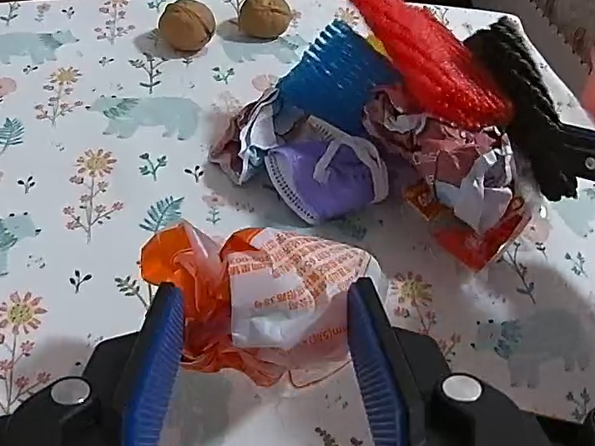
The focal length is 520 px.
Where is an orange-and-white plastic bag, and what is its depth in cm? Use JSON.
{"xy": [265, 298], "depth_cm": 11.0}
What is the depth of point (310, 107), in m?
0.272
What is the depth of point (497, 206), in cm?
21.1
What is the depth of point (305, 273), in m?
0.116
